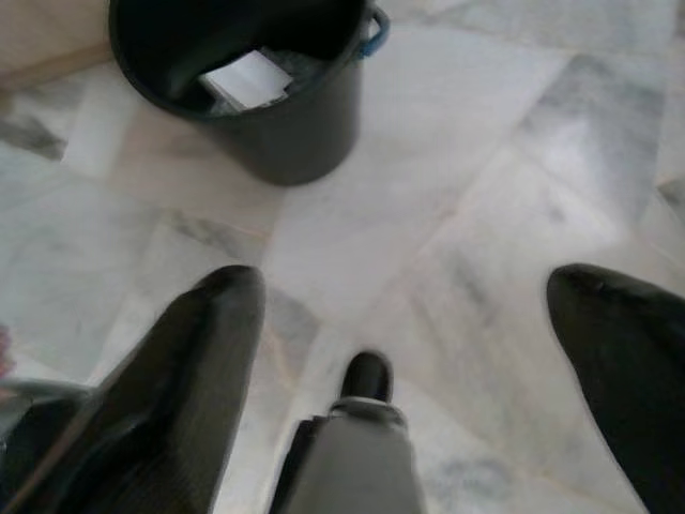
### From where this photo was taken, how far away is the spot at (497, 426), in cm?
62 cm

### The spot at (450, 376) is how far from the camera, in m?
0.64 m

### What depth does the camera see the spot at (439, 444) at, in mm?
626 mm

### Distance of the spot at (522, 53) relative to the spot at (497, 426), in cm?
58 cm

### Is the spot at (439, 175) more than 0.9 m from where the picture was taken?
no

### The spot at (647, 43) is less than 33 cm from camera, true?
no

